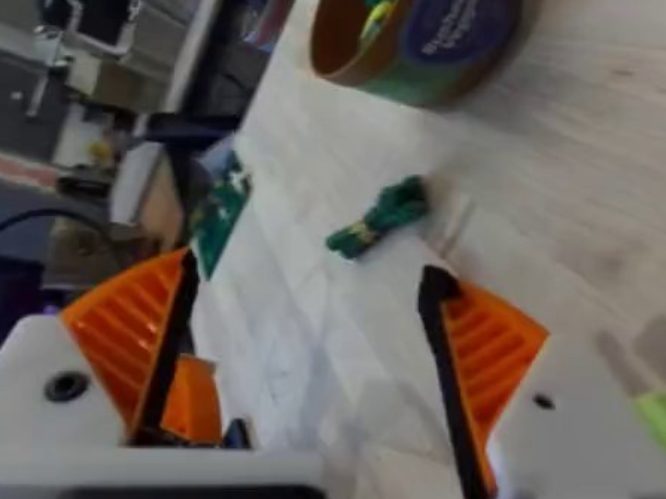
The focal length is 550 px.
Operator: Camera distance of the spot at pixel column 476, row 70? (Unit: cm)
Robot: 38.7
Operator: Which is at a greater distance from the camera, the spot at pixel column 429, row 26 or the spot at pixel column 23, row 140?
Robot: spot at pixel column 23, row 140
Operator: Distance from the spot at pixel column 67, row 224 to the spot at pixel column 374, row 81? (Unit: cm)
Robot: 131.9
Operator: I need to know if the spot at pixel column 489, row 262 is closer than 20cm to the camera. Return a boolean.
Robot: false
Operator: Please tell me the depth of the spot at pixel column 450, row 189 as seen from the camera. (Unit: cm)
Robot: 39.5
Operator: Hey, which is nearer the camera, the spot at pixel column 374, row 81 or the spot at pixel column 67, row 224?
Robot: spot at pixel column 374, row 81
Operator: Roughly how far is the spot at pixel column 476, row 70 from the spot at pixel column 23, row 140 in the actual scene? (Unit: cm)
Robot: 516.3
